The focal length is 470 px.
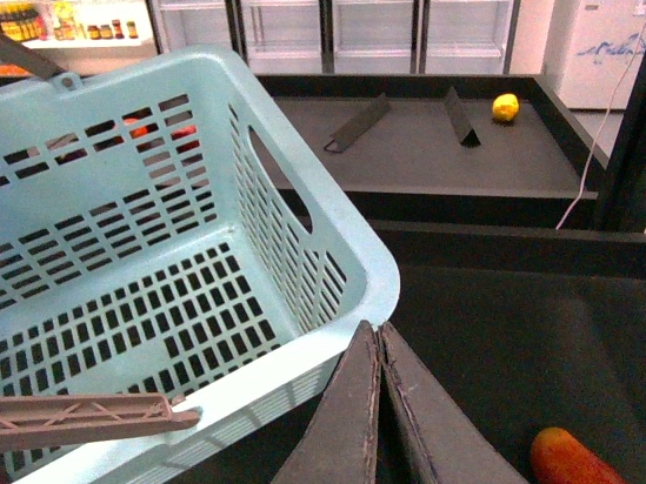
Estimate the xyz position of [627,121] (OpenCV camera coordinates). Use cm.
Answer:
(42.5, -16.8, 63.3)

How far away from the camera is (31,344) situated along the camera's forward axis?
0.427 metres

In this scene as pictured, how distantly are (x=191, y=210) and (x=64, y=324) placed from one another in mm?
158

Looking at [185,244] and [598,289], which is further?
[598,289]

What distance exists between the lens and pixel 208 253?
48.8cm

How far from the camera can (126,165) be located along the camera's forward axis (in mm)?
403

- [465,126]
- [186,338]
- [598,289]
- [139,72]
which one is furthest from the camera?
[465,126]

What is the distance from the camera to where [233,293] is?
463 millimetres

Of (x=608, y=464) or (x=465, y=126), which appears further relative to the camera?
(x=465, y=126)

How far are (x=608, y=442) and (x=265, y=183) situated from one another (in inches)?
17.84

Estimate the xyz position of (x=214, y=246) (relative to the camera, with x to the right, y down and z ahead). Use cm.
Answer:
(-11.1, 0.4, 48.6)

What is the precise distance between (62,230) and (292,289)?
0.210 metres

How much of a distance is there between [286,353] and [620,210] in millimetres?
669

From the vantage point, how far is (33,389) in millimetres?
403

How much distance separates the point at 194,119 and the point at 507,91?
3.534 feet

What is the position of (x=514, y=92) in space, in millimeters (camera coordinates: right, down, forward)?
(518, -406, 1239)

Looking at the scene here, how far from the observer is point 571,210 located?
29.33 inches

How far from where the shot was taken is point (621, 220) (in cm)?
68.2

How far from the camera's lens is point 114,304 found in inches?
17.81

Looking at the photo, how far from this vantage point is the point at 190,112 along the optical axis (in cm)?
40.6

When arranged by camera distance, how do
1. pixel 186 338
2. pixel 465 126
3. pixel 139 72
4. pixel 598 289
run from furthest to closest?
pixel 465 126 > pixel 598 289 > pixel 186 338 > pixel 139 72

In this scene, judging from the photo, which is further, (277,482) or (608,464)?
(608,464)

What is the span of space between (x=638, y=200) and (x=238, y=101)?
0.609 meters
